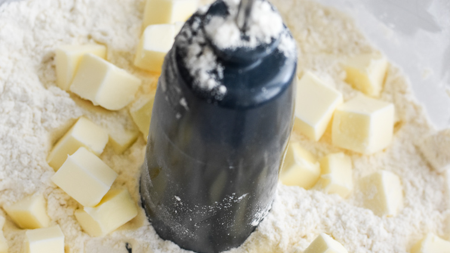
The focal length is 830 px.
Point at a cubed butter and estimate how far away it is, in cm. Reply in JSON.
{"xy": [104, 83], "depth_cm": 24.1}
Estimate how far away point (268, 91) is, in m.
0.197
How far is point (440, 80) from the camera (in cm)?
28.2
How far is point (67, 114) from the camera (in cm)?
24.4
